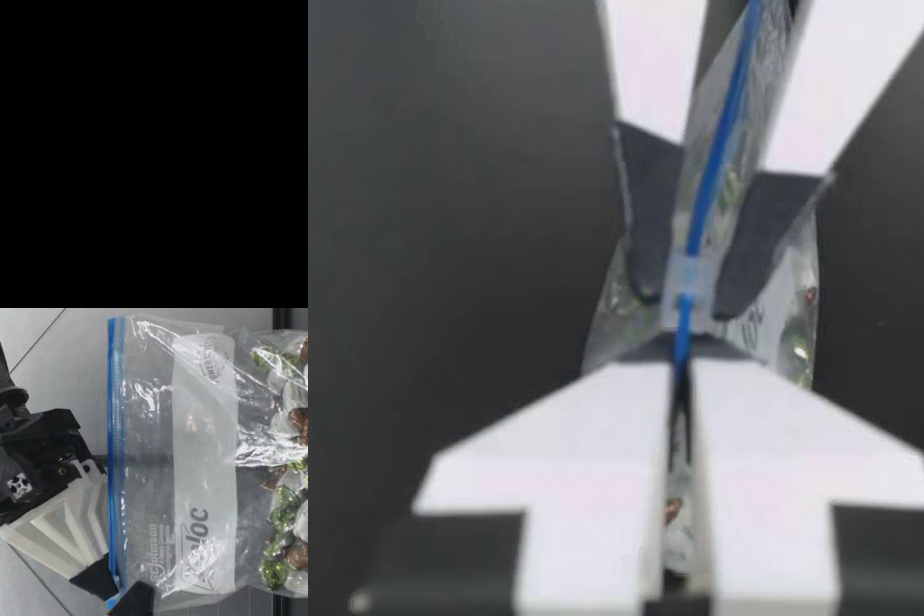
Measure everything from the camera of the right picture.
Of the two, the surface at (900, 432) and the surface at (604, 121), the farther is the surface at (604, 121).
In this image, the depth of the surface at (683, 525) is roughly two hundred forty-eight millimetres.
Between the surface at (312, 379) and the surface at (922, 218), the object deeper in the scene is the surface at (922, 218).
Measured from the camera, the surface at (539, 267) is three hundred forty-one millimetres away.
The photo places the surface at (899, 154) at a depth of three hundred eighty-four millimetres.
